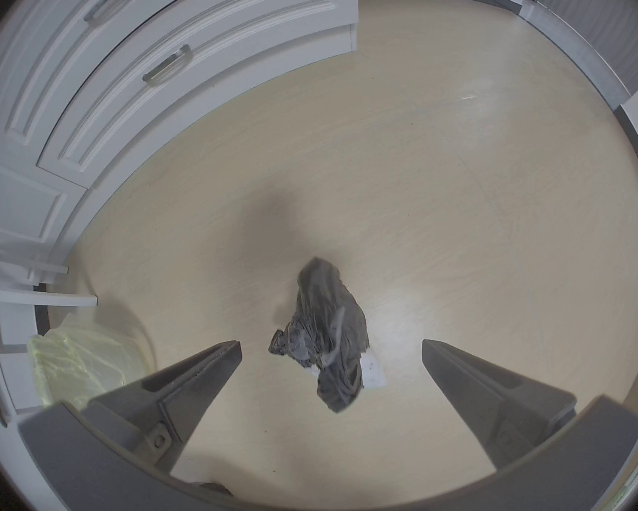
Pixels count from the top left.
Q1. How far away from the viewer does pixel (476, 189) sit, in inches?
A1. 10.4 inches

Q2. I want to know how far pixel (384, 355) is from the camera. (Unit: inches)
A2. 10.0 inches

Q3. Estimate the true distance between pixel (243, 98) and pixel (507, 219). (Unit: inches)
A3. 23.5 inches

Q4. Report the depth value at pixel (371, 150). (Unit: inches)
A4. 11.7 inches

